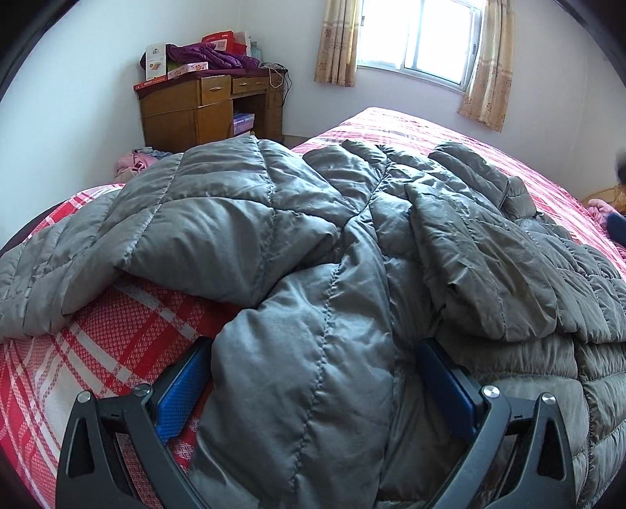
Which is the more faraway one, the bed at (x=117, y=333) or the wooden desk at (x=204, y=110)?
Looks like the wooden desk.
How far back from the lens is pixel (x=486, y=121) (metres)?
That's 1.228 m.
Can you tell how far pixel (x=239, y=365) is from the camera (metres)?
Roughly 0.072 m from the viewpoint.
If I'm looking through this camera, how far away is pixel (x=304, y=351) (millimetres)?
Looks like 78 mm.
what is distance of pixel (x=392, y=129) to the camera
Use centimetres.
It's about 56.4 cm away.
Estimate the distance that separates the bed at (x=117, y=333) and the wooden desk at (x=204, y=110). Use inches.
About 53.8 in, straight-line.
